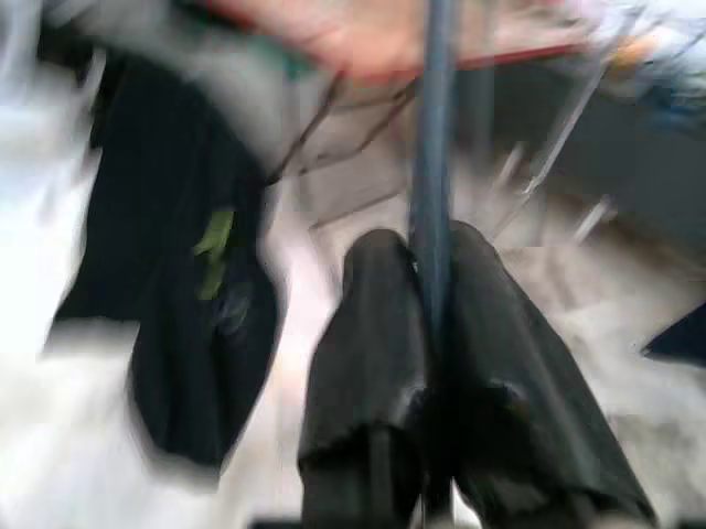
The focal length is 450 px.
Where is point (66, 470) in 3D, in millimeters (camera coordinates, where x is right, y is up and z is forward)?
(-532, -391, 832)

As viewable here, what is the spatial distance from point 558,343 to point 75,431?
1.05 m

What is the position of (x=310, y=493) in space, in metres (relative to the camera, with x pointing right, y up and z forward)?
(-0.006, -0.035, 0.068)

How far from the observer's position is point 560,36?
1007 mm

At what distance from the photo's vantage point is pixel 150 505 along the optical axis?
815 millimetres

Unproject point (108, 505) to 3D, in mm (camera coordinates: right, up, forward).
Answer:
(-440, -444, 807)

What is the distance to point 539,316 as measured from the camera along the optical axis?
0.216 ft

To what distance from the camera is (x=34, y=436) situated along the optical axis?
2.820 ft

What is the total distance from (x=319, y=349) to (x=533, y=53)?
1.09 meters

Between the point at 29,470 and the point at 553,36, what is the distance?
1.37 metres

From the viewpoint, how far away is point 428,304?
0.07 m

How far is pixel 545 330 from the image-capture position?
0.209 feet

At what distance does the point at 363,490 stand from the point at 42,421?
1.06 metres

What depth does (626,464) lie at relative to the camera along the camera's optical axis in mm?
65

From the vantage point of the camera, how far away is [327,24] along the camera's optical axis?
0.74 metres

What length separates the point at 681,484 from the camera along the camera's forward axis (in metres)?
0.99

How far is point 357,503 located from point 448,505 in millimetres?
17

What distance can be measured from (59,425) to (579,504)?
1.06 meters
